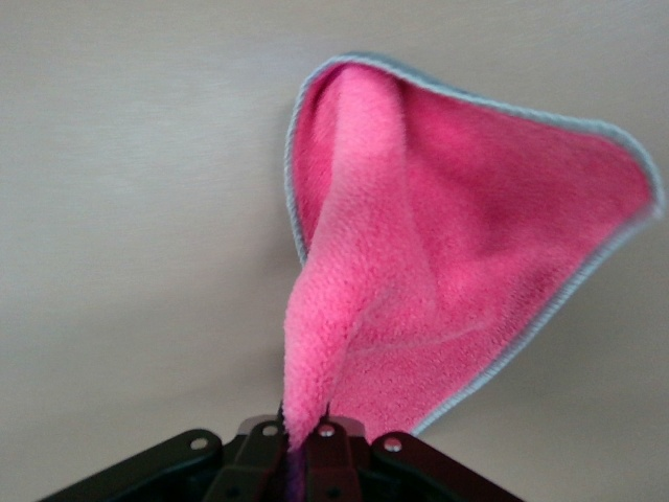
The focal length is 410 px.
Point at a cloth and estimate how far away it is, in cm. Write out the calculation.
Position in the image: (438, 263)
Opposite edges: (298, 251), (610, 254)
Span in pixels = √((610 - 298)² + (254 - 251)²) = 312 px
True span ≈ 14.7 cm
Distance = focal length · true span / span in pixels = 410 · 14.7 / 312 = 19.3 cm
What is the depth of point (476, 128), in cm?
17.8
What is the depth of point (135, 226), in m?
0.194
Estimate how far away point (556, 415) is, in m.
0.211
